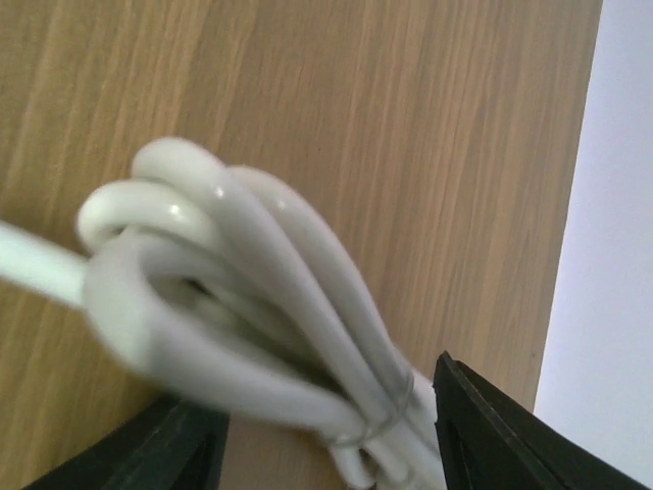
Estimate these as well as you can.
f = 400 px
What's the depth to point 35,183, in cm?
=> 6.9 centimeters
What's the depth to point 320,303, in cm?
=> 8.2 centimeters
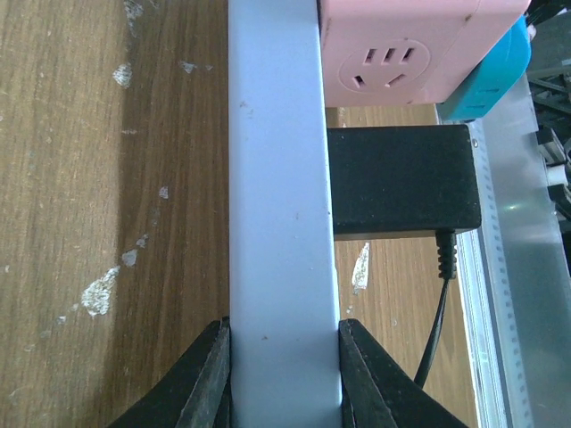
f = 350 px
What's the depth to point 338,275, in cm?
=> 16.6 centimeters
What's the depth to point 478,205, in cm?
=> 11.6 centimeters
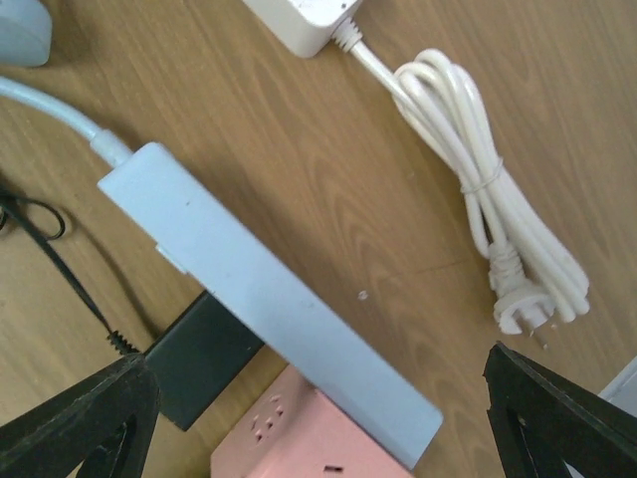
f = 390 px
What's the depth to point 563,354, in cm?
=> 25.9 centimeters
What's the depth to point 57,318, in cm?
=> 16.9 centimeters
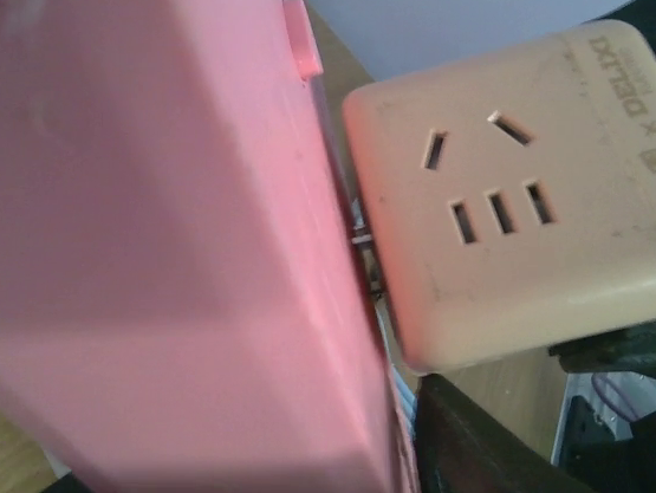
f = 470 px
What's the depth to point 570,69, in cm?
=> 8.5 centimeters
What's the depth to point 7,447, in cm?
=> 23.7 centimeters
